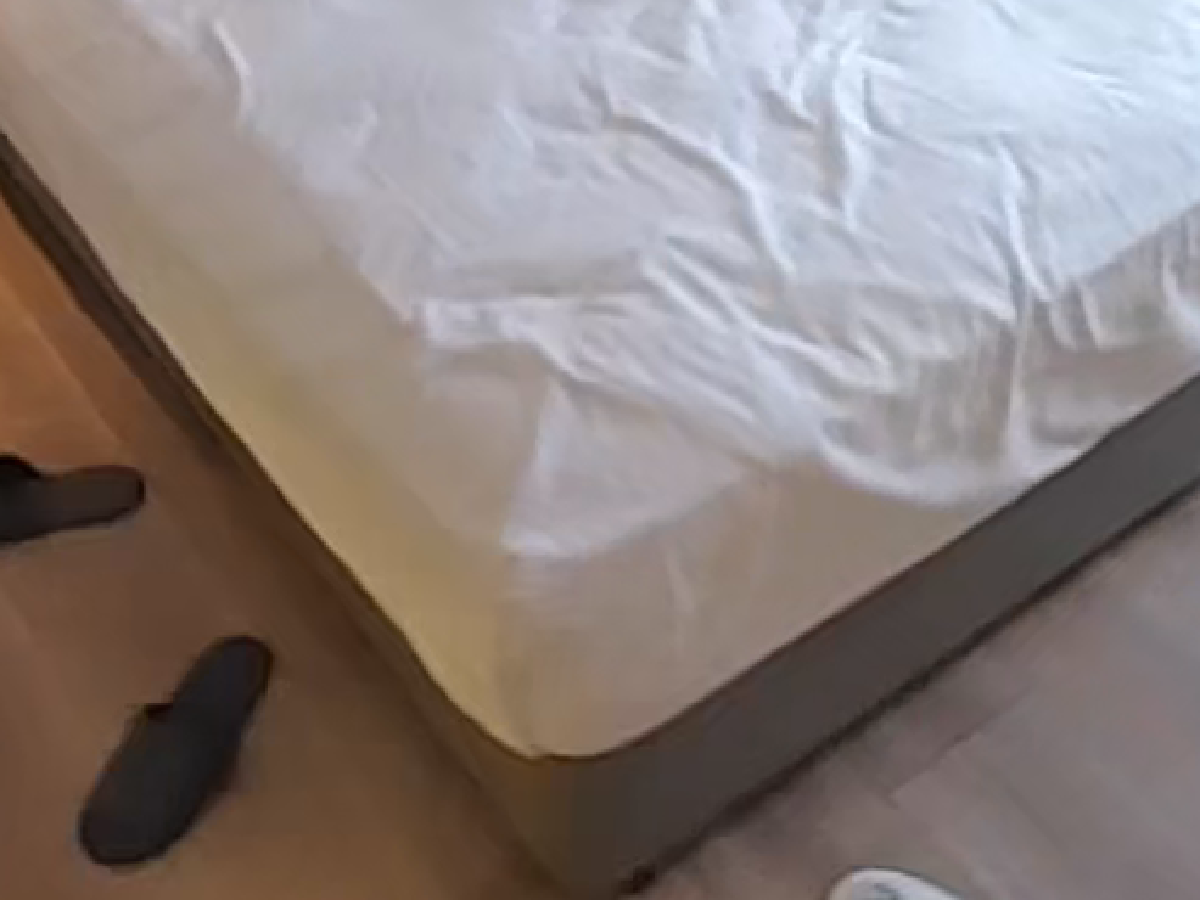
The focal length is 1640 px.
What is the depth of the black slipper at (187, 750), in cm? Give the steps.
Opposite edges: (249, 635), (109, 867)
Actual span parallel to the image plane ≈ 27.5 cm
Span in the image = √((249 - 109)² + (867 - 635)²) = 271 px
Distance = focal length · actual span / span in the image = 1640 · 27.5 / 271 = 166.4 cm
